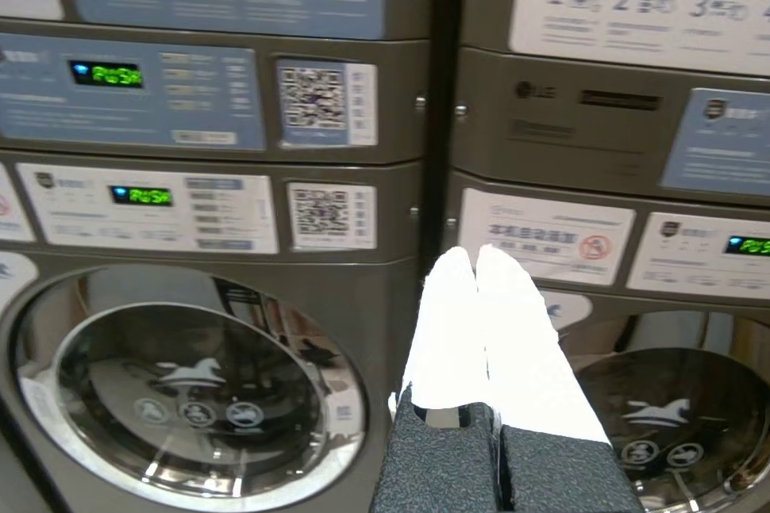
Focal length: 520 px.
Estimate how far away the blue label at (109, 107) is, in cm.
54.0
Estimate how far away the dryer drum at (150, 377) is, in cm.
76.5
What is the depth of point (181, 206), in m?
0.603
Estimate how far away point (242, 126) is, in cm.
54.9
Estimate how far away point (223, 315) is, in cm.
71.4
